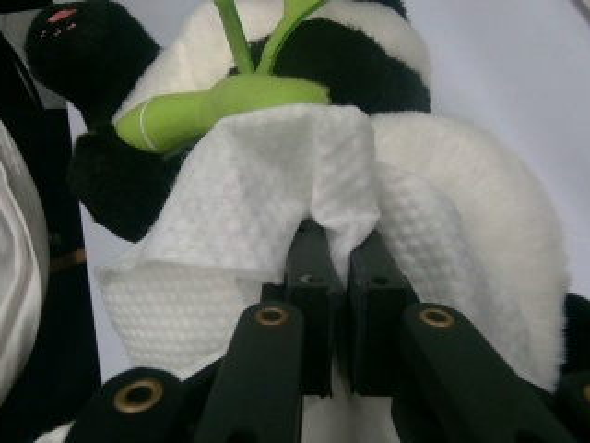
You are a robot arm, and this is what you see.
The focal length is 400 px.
Does the point at x=439, y=58 or the white textured wipe at x=268, y=194 sit farther from the camera? Answer in a sentence.
Answer:
The point at x=439, y=58 lies farther out.
In this picture, how far from the camera is the point at x=168, y=329? Roughly is fine. Answer in a sentence.
Answer:
Its depth is about 95 mm.
From this vantage point, how far off is the point at x=301, y=338? Roughly is fine. Tell me briefly.
Answer:
Roughly 63 mm.
What's the distance between the white textured wipe at x=268, y=194 and the point at x=541, y=34? Roughly is fine. Tell me briefly.
Answer:
About 287 mm, straight-line.
